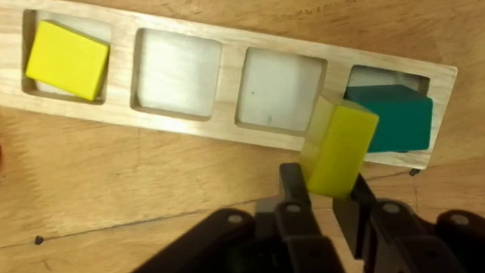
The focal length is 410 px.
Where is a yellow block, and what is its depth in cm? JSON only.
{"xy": [69, 56], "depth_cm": 18.8}
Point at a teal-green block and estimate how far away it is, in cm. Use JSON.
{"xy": [395, 102], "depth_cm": 17.3}
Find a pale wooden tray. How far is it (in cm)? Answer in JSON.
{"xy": [205, 79], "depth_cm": 20.1}
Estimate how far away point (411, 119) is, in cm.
17.4
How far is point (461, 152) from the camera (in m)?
0.220
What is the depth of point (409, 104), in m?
0.172
